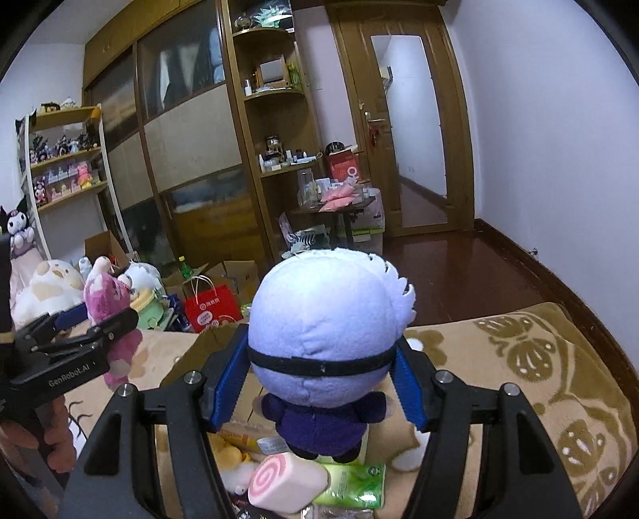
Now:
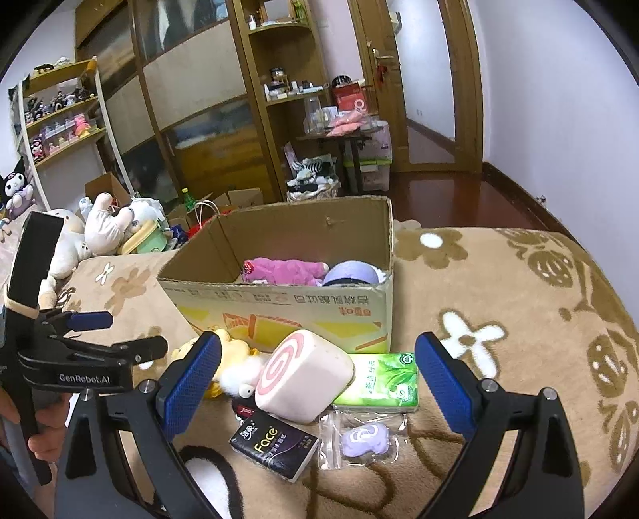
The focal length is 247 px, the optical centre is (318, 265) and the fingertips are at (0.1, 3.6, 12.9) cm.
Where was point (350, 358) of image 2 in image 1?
[326, 470]
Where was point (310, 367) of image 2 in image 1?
[291, 483]
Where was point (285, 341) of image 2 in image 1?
[270, 458]
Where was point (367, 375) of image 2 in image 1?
[340, 483]
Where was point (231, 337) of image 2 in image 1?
[225, 442]
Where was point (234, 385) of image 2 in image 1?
[230, 485]
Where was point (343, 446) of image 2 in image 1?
out of view
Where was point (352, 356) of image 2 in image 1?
[328, 467]
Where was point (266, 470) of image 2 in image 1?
out of view
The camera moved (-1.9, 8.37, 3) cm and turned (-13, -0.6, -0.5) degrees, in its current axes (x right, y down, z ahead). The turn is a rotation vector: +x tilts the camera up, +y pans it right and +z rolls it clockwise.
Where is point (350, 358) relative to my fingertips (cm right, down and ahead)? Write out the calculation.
In image 1: (326, 470)
Lens distortion: too large to triangulate
Depth ≈ 20.1 cm
Right of the camera ≈ 2.8 cm
Down from the camera ≈ 8.0 cm
From the fingertips = (right, down, depth) - fingertips = (2.8, 8.0, 20.1) - (0.1, 3.6, 12.9) = (2.7, 4.4, 7.2) cm
Between the fingers? no
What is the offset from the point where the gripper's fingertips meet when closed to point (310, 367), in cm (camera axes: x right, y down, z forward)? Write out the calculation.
In image 1: (291, 483)
Lens distortion: too large to triangulate
Depth ≈ 17.2 cm
Right of the camera ≈ -0.6 cm
Down from the camera ≈ 7.6 cm
From the fingertips = (right, down, depth) - fingertips = (-0.6, 7.6, 17.2) - (0.1, 3.6, 12.9) = (-0.7, 4.0, 4.3) cm
Between the fingers? no
